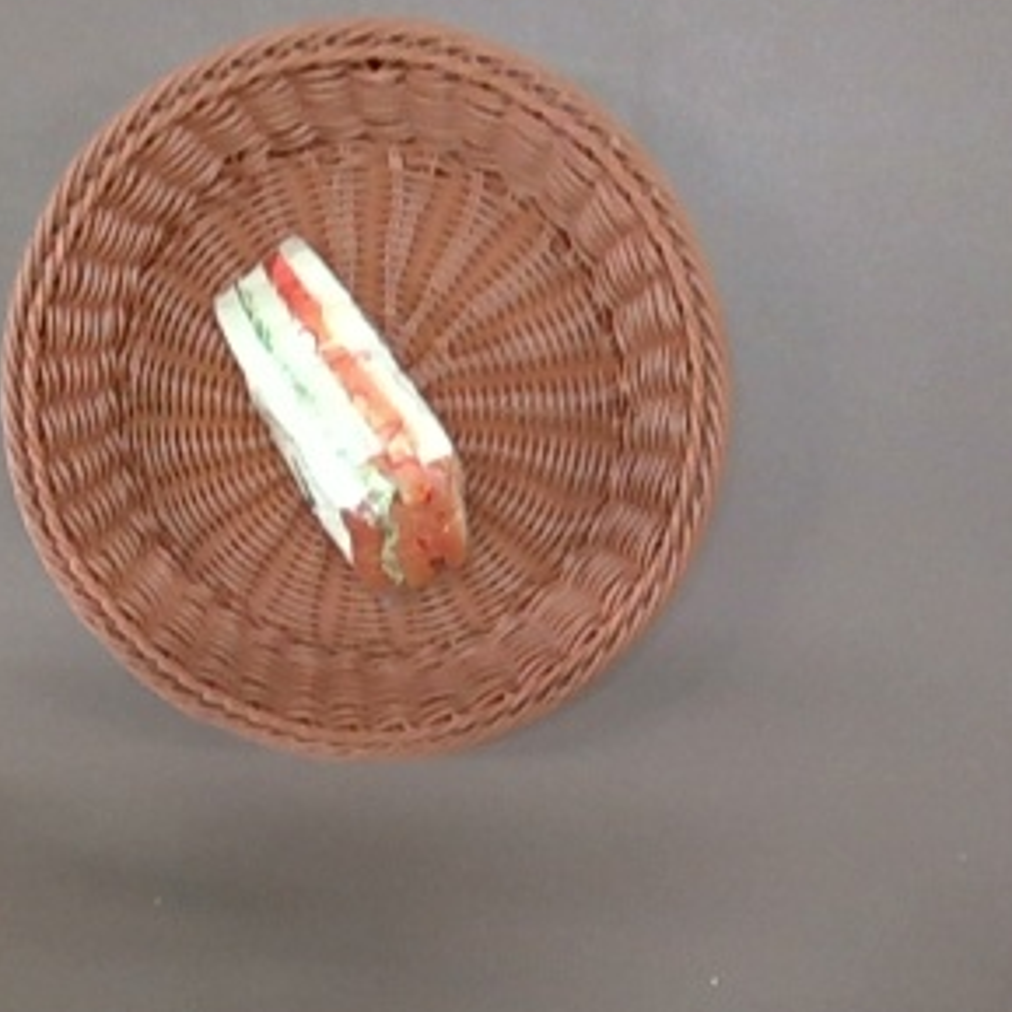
> If a marble started at the sandwich and rolled straight toward the right edge of the photo, would it cross the photo's centre line?
yes
> Which way, left or right, should you tell someone standing in front of the camera and facing it to turn so the sandwich is straight ahead?
right
